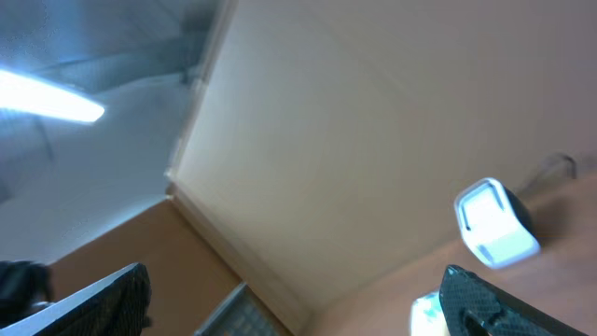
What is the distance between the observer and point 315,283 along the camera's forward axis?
1.040 metres

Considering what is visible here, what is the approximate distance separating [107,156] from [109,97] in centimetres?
62.9

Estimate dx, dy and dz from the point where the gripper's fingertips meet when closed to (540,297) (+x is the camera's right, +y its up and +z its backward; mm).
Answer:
(312, -131, -287)

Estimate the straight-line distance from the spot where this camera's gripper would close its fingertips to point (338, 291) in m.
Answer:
0.987

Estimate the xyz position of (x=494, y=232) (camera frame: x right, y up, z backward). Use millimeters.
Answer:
(308, -102, -464)

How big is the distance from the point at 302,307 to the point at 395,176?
2.250 feet

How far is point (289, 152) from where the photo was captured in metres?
0.825

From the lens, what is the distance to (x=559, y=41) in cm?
44.3

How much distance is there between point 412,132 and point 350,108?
0.465ft

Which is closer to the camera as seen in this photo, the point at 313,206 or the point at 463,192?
the point at 463,192

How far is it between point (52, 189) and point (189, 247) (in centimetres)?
239.0

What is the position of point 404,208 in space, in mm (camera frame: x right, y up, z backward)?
(260, -99, -722)

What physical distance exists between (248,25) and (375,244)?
642mm

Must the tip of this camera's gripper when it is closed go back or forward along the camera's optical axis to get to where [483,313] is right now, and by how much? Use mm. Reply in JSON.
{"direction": "back", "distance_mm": 21}

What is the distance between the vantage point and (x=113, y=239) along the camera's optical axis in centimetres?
98.0

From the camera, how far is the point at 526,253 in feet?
1.475

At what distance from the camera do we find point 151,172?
10.224 feet

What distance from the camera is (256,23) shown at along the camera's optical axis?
690 millimetres

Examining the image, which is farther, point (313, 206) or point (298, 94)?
point (313, 206)

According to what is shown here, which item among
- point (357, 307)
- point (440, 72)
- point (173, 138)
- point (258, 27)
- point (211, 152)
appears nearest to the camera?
point (440, 72)

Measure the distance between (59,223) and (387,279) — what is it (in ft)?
9.529

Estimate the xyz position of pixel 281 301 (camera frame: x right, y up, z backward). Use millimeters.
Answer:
(-53, -499, -1117)

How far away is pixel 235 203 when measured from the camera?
3.509ft

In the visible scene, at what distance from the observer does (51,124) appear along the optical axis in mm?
2833

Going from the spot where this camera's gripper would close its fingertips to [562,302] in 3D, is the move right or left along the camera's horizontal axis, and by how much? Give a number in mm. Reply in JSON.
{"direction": "right", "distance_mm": 313}

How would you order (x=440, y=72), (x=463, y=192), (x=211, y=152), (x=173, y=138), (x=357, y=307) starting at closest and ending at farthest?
(x=440, y=72) < (x=463, y=192) < (x=357, y=307) < (x=211, y=152) < (x=173, y=138)

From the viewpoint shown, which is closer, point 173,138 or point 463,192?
point 463,192
